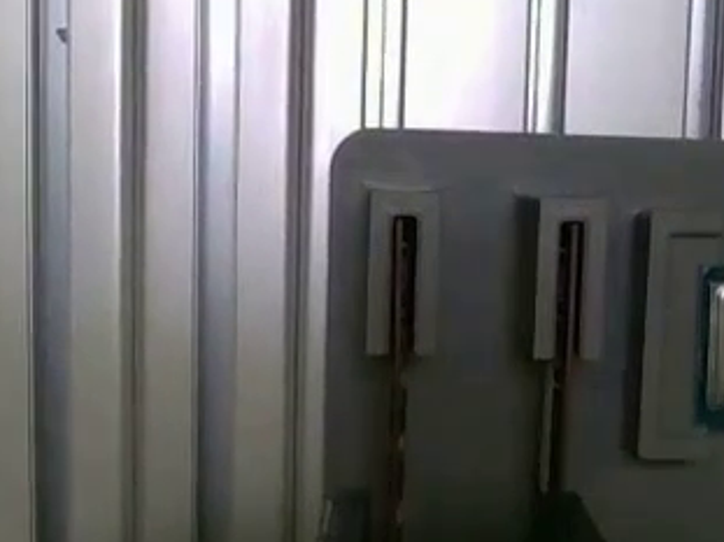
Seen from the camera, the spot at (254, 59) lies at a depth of 220 mm.
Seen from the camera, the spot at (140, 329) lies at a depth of 226 mm.
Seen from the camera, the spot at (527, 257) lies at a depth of 215 mm.
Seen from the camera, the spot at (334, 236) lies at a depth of 215 mm.
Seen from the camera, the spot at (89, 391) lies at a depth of 226 mm.
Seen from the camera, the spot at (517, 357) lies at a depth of 217 mm.
